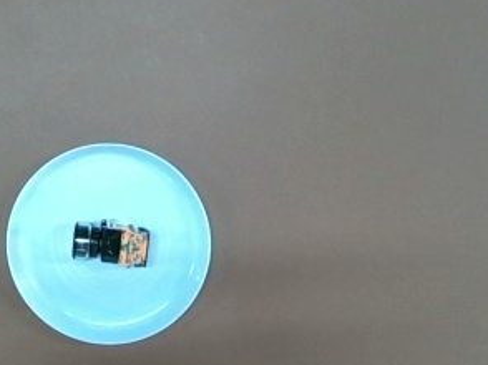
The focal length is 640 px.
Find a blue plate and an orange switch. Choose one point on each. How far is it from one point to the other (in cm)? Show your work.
Blue plate: at (107, 302), depth ≈ 60.5 cm
Orange switch: at (110, 246), depth ≈ 57.2 cm
Difference across the image ≈ 5.3 cm
Depth difference = 60.5 − 57.2 = 3.3 cm
Total distance = √(difference across the image² + depth difference²) = √(5.3² + 3.3²) = 6.2 cm
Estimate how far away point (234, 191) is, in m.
0.597
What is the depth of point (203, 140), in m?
0.588
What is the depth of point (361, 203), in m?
0.603
